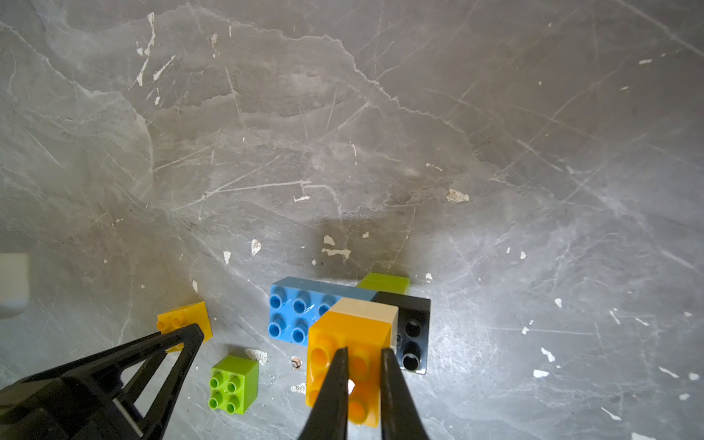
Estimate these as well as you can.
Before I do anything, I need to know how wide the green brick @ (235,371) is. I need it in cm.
Edge to edge, the green brick @ (235,371) spans 3.6 centimeters.
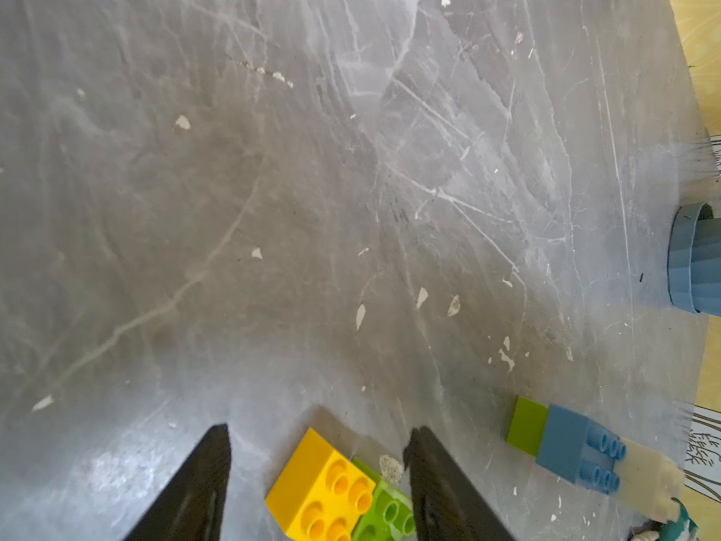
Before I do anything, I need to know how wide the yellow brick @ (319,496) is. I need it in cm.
Edge to edge, the yellow brick @ (319,496) spans 3.6 centimeters.
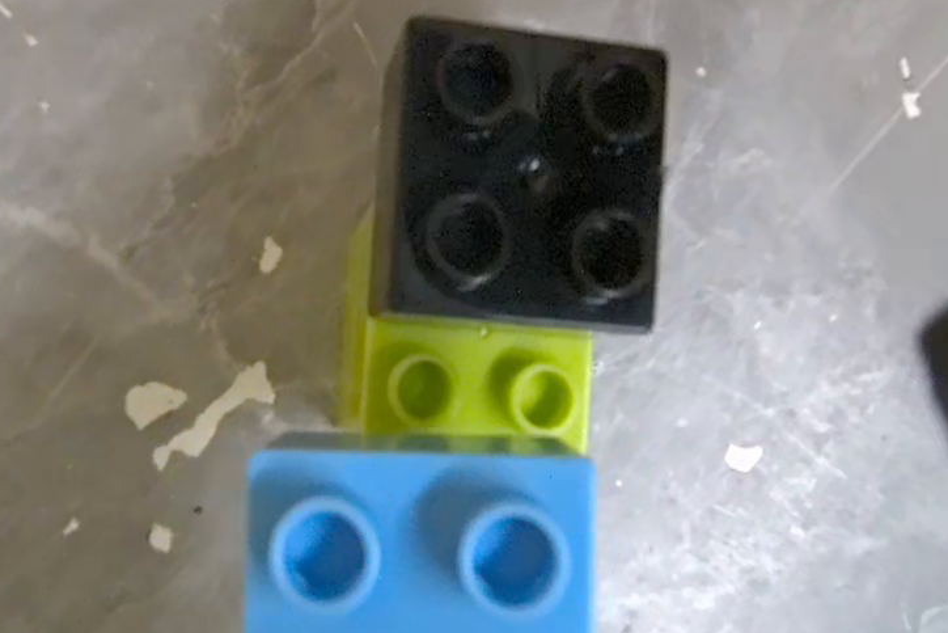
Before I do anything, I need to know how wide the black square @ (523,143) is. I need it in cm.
Edge to edge, the black square @ (523,143) spans 3.6 centimeters.
